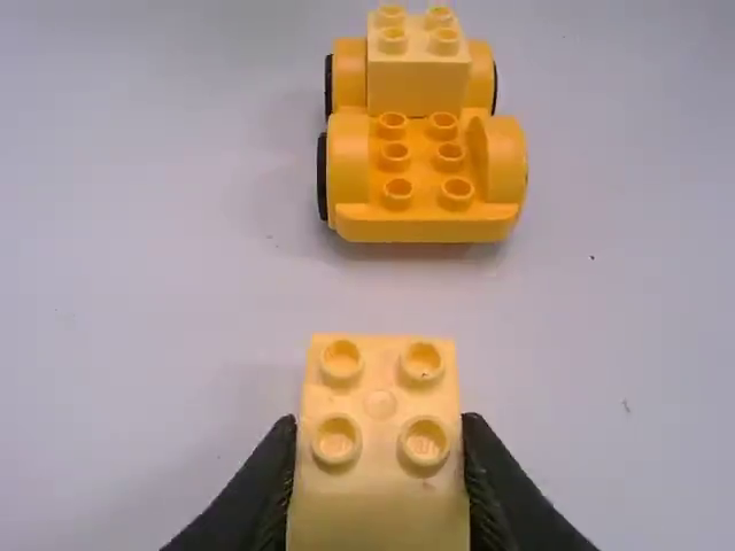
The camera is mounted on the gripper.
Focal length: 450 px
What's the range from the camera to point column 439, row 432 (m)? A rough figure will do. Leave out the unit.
0.08
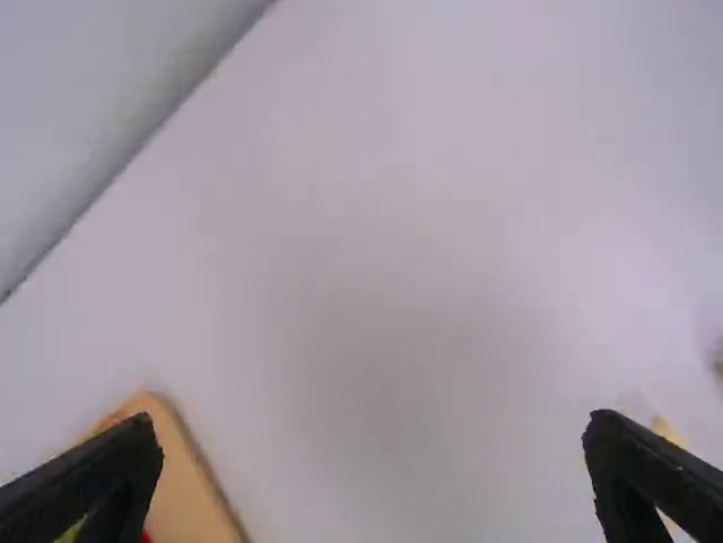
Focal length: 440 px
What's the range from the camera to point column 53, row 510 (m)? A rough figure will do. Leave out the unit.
0.06
